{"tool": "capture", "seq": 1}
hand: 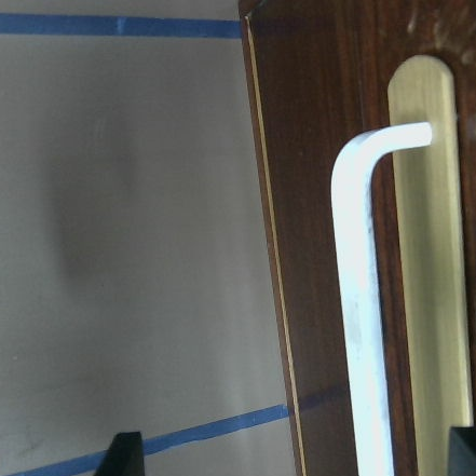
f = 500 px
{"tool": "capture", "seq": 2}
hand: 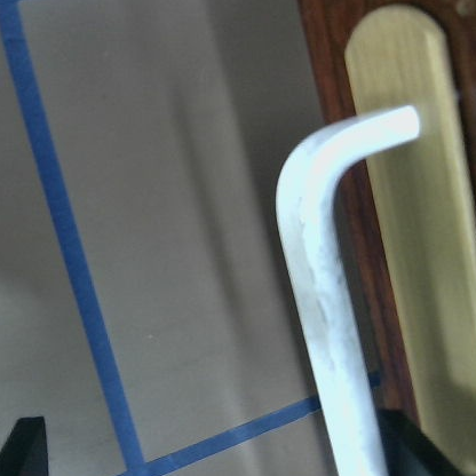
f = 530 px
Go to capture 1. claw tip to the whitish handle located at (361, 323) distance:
0.04 m
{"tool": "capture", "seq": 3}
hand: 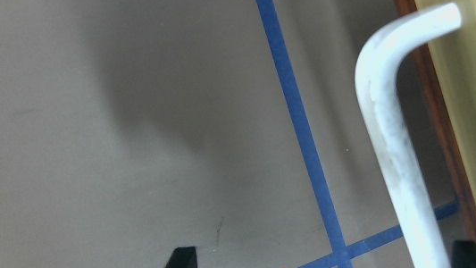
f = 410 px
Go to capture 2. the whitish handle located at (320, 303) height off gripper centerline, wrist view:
0.04 m up
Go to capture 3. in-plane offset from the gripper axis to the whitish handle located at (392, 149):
0.02 m right; 0.05 m up
